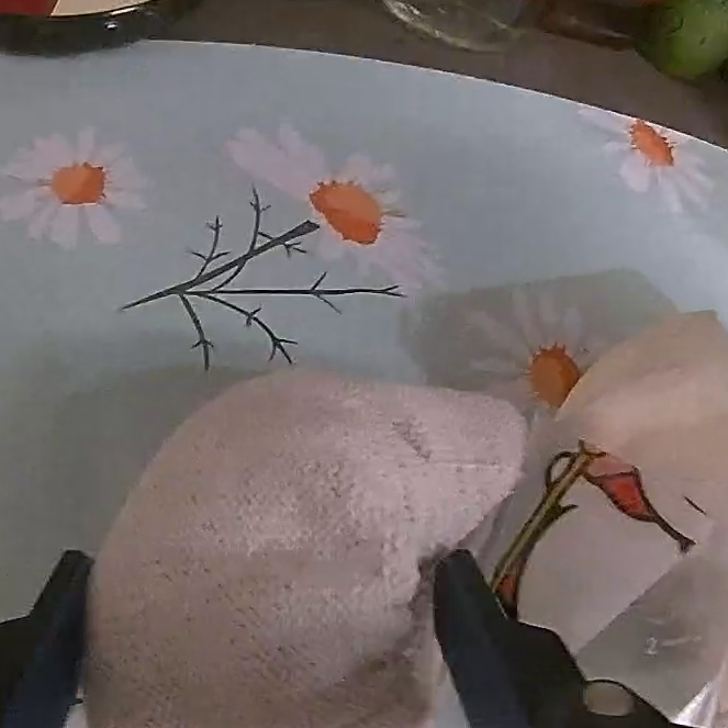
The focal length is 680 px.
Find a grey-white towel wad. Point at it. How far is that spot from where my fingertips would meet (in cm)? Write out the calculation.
Where the fingertips would meet: pixel (272, 572), depth ~ 13.1 cm
Grey-white towel wad: pixel (261, 640), depth ~ 9.4 cm
Ahead = object depth - fingertip depth = 9.4 - 13.1 = -3.7 cm
Right of the fingertips ~ -0.2 cm
Down from the fingertips ~ 0.1 cm
Total distance = sqrt(ahead**2 + right**2 + down**2) = sqrt((-3.7)**2 + (-0.2)**2 + 0.1**2) = 3.7 cm
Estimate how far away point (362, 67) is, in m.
0.21
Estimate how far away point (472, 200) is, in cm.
19.7
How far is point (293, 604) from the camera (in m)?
0.09
